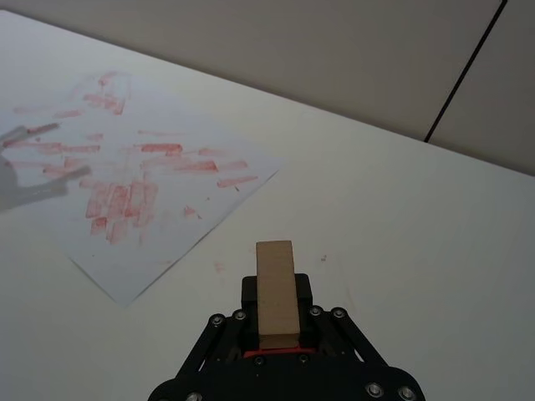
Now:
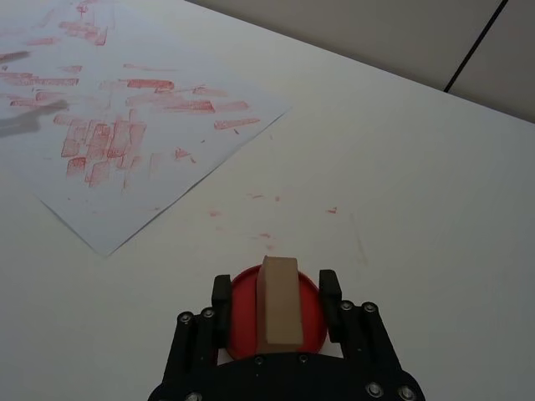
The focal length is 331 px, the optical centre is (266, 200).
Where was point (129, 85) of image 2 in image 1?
[143, 150]
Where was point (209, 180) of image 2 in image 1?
[213, 234]
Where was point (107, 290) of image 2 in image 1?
[126, 337]
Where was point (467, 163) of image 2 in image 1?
[446, 209]
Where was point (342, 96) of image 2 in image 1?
[331, 151]
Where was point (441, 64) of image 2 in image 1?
[420, 119]
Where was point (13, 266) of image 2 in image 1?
[46, 317]
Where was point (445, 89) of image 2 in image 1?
[425, 140]
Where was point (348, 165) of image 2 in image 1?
[336, 216]
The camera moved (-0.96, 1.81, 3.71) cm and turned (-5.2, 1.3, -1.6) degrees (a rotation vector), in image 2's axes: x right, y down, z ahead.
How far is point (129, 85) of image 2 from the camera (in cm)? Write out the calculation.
In image 1: (143, 150)
Lens distortion: small
Corrected for the turn = (143, 150) rotated by (5.2, -1.3, 1.6) degrees = (134, 115)
Shift in y = 115 - 85 = 30 px
Pixels from centre = 115 - 200 = -85 px
Depth = (focal length × move down - pixels from centre × move ahead) / shift = (331 × 1.81 - (-85) × 3.71) / 30 = (599.11 - (-315.35)) / 30 = 914.46 / 30 = 30.5 cm
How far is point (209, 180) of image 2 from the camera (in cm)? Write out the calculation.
In image 1: (213, 234)
Lens distortion: small
Corrected for the turn = (213, 234) rotated by (5.2, -1.3, 1.6) degrees = (205, 202)
Shift in y = 202 - 180 = 22 px
Pixels from centre = 202 - 200 = 2 px
Depth = (focal length × move down - pixels from centre × move ahead) / shift = (331 × 1.81 - 2 × 3.71) / 22 = (599.11 - 7.42) / 22 = 591.69 / 22 = 26.9 cm
